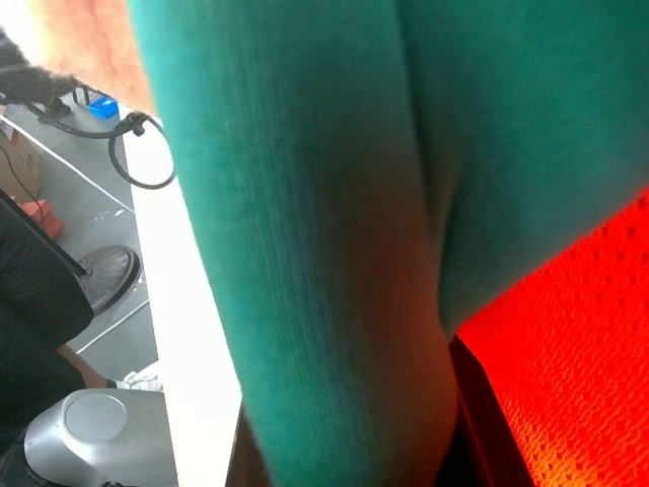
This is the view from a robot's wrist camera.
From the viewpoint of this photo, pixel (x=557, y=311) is 9.9 cm away.
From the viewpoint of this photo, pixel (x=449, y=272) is 6.1 cm away.
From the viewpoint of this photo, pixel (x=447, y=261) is 6.0 cm away.
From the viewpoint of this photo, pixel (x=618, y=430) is 10.3 cm away.
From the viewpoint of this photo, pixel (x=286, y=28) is 4.5 cm away.
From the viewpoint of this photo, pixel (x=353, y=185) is 5.1 cm away.
